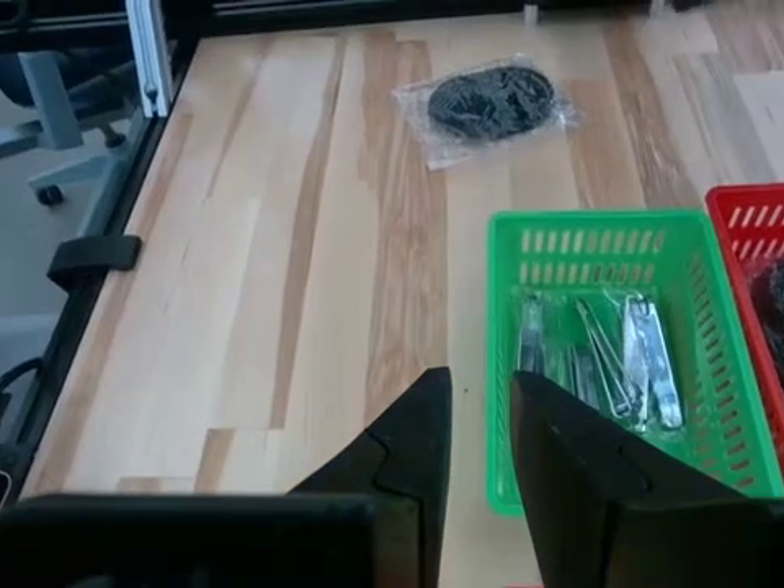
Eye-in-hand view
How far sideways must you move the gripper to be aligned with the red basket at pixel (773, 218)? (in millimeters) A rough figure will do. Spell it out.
one hundred seventy-eight millimetres to the right
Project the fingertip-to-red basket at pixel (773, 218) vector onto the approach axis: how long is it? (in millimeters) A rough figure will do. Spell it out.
one hundred ninety millimetres
